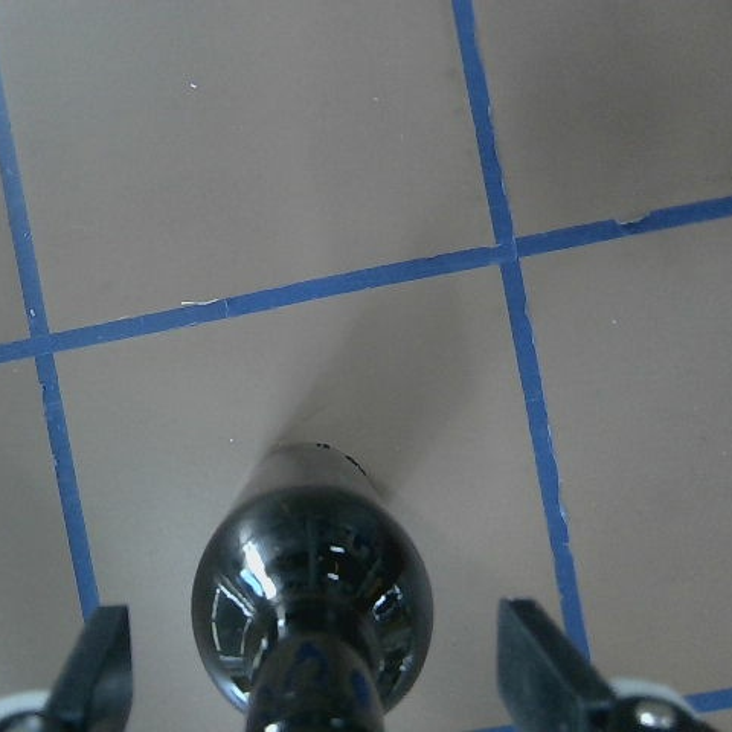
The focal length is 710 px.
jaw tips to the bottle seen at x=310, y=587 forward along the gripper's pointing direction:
1.1 in
